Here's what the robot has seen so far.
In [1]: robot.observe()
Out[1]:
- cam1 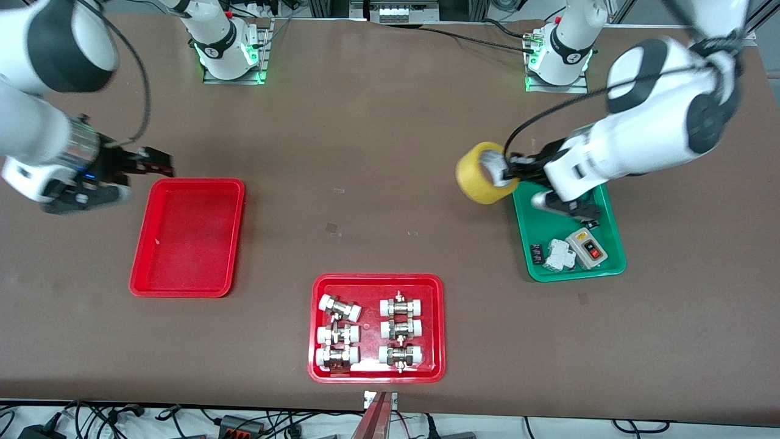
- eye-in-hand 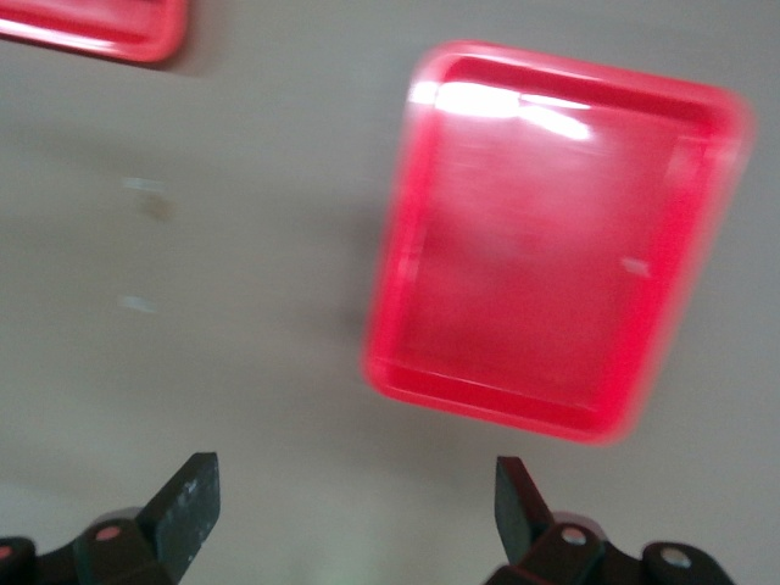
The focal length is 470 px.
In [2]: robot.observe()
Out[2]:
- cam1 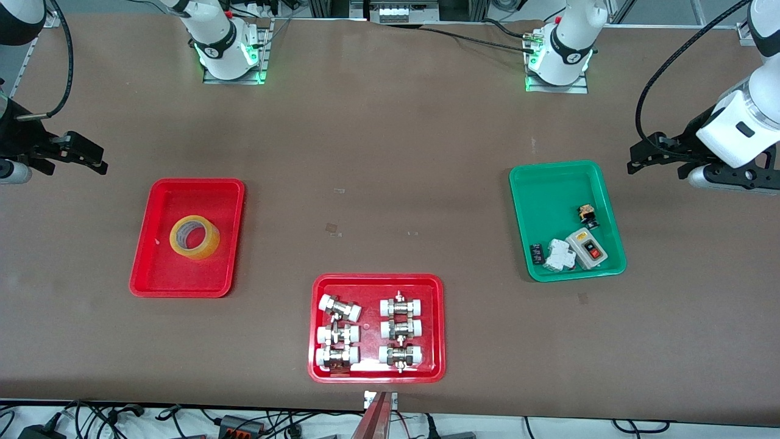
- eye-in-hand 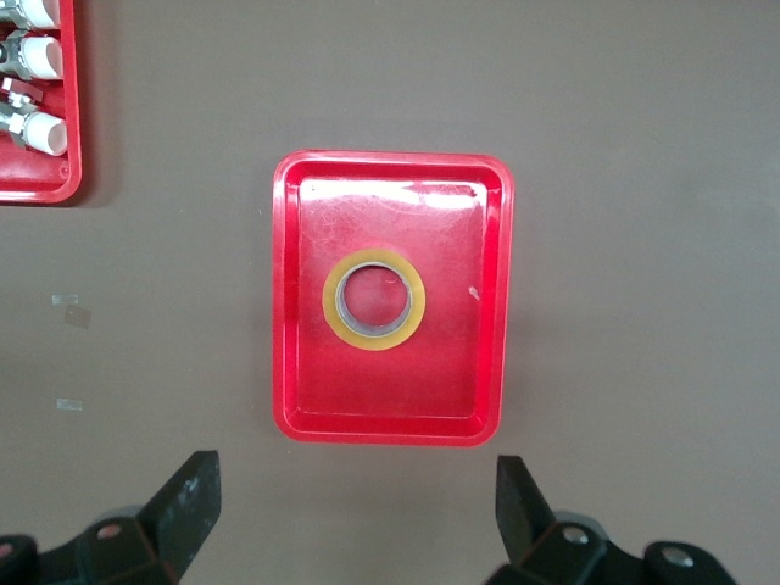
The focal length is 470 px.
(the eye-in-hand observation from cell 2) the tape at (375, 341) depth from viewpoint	519 mm
